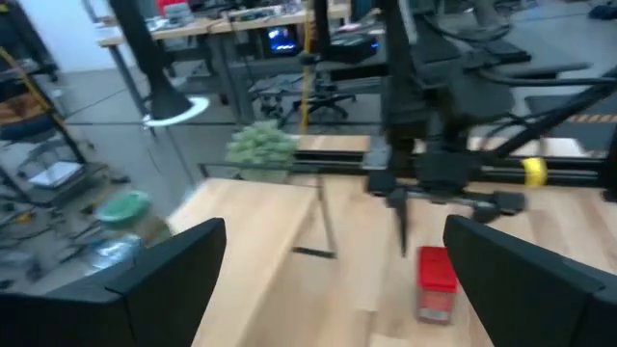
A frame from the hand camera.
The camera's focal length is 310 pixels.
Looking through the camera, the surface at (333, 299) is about 18.1 in away.
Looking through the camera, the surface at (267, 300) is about 12.5 in away.
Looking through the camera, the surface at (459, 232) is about 3.9 in away.
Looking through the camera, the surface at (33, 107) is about 100.4 in away.
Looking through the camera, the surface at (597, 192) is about 21.6 in away.
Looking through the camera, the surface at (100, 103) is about 161.6 in away.
